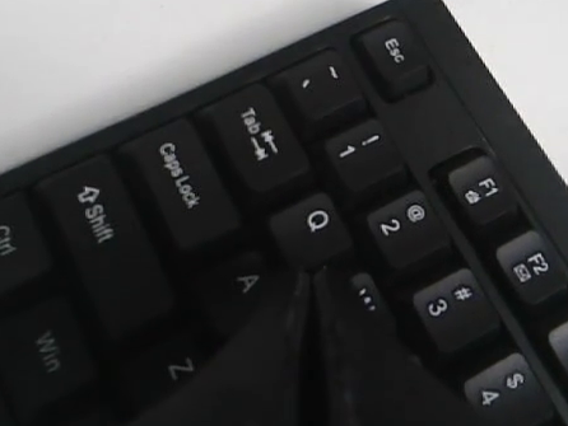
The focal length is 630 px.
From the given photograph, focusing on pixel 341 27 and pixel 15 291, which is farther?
pixel 341 27

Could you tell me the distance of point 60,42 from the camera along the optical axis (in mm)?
162

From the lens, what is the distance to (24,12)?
0.164 m

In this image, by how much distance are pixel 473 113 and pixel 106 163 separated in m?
0.083

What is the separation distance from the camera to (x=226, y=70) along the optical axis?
6.42 inches

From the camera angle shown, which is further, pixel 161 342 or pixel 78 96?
pixel 78 96

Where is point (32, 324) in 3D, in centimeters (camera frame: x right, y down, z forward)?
(-5.0, 2.2, 12.8)

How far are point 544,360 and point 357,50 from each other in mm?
79

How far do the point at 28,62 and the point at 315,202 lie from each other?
84mm

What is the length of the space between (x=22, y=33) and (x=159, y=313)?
0.281 ft

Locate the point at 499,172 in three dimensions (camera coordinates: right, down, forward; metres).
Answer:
(0.048, -0.009, 0.138)

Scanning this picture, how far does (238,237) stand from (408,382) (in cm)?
6.3

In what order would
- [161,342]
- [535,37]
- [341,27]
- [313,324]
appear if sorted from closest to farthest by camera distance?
[313,324] → [161,342] → [341,27] → [535,37]

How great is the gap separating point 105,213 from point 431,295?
7.0cm

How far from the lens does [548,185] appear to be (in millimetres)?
139

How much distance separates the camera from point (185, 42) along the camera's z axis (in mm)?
164

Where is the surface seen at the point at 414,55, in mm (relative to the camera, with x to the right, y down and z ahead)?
(31, -37, 145)

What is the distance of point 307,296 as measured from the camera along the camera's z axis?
4.06 inches

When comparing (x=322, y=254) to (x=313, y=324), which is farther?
(x=322, y=254)

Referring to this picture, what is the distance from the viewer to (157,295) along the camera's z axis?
5.08 inches

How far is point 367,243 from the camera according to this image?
0.134 meters

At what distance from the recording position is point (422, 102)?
144 millimetres

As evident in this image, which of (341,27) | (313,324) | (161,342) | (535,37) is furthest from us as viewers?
(535,37)
